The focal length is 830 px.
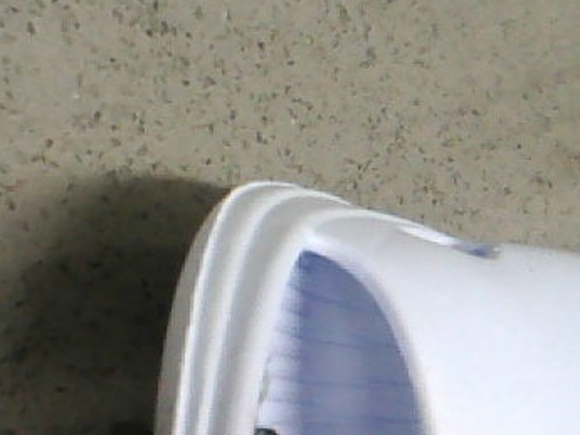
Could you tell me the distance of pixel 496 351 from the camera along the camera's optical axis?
0.143 meters

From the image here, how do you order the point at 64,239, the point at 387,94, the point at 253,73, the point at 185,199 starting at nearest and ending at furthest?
the point at 64,239
the point at 185,199
the point at 253,73
the point at 387,94

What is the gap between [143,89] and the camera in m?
0.192

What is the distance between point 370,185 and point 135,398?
112 mm

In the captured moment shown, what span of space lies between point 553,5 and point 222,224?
307 millimetres

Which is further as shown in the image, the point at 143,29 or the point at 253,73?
the point at 253,73

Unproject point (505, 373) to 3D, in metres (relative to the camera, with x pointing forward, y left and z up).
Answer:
(0.142, -0.035, -0.026)

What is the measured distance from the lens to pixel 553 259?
185mm

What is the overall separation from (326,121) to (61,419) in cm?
12.4

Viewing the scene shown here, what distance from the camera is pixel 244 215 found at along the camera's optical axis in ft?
0.439

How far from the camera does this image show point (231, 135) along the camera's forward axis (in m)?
0.211

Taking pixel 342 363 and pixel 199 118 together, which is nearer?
pixel 342 363

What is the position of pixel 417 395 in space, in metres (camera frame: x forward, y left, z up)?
(0.133, -0.020, -0.028)

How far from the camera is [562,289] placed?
0.172 meters

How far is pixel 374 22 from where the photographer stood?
27.6 cm

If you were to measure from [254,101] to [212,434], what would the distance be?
0.441ft

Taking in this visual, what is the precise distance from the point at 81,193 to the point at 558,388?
99 millimetres

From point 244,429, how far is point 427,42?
223 mm

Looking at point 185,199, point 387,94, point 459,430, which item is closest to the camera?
point 459,430

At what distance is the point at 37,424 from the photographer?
150 millimetres

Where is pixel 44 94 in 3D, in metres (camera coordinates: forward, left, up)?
(0.170, 0.051, 0.026)

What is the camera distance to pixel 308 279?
14.3cm

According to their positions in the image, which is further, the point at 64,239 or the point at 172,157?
the point at 172,157
